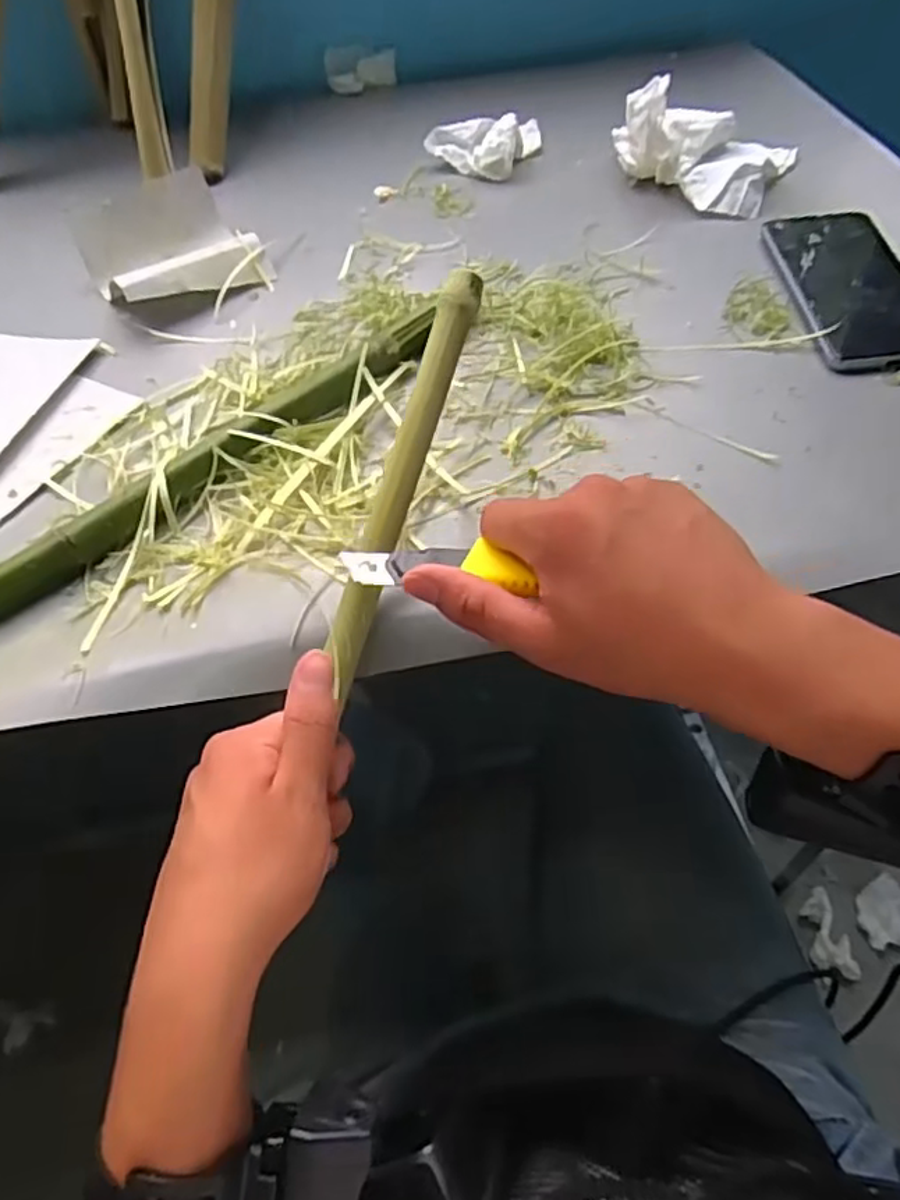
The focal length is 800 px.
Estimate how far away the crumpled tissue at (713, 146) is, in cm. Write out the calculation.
Edge pixels: (626, 96), (774, 184)
Physical size ≈ 13.0 cm
Apparent size = √((774 − 626)² + (184 − 96)²) = 172 px
Depth = focal length × physical size / apparent size = 800 × 13.0 / 172 = 60.5 cm
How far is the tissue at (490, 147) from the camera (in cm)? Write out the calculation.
Edge pixels: (425, 151), (541, 133)
Physical size ≈ 9.7 cm
Apparent size = √((541 − 425)² + (151 − 133)²) = 117 px
Depth = focal length × physical size / apparent size = 800 × 9.7 / 117 = 66.3 cm
